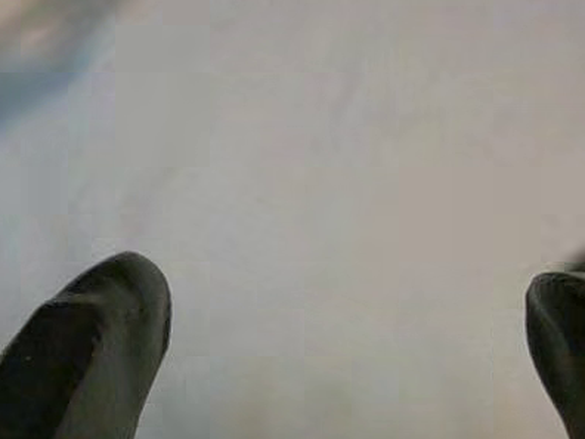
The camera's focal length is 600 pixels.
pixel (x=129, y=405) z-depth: 8 cm.
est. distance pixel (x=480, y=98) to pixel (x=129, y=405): 30 cm.
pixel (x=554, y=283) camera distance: 10 cm.
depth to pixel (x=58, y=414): 6 cm.
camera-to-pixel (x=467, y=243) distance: 27 cm.
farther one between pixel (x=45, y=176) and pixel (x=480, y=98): Pixel (x=480, y=98).
